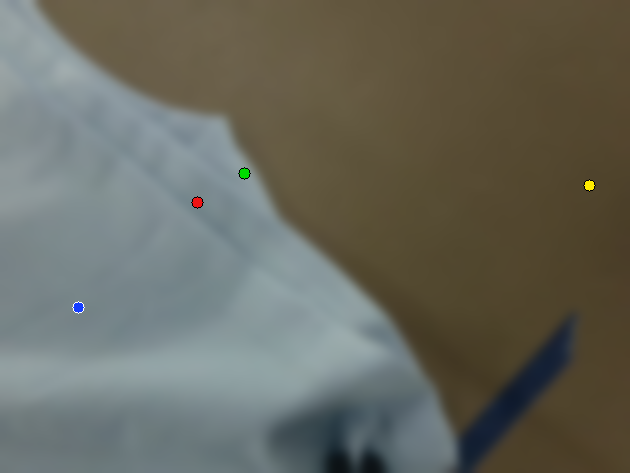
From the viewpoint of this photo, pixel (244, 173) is nineteen centimetres away.
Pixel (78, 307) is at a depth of nineteen centimetres.
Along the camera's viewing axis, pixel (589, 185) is eighteen centimetres out.
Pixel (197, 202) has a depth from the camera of nineteen centimetres.
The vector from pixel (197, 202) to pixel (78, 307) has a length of six centimetres.
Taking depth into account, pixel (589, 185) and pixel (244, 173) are fourteen centimetres apart.
